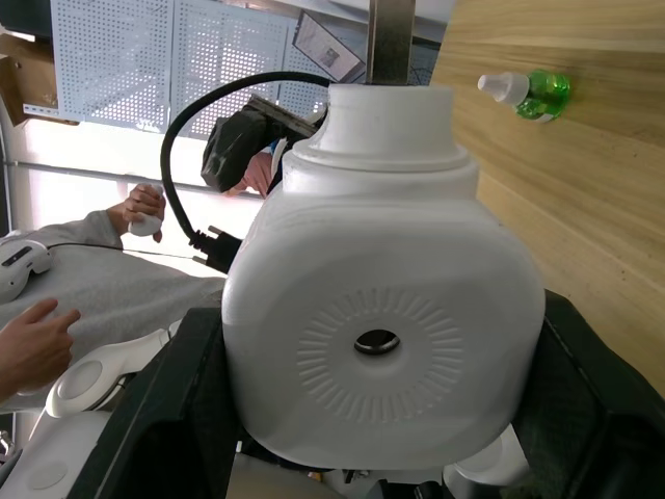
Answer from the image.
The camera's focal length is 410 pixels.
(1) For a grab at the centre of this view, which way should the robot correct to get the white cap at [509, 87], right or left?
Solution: Right.
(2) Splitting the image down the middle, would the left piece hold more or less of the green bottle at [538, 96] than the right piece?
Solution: Less.
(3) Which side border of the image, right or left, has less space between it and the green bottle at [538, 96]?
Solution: Right.
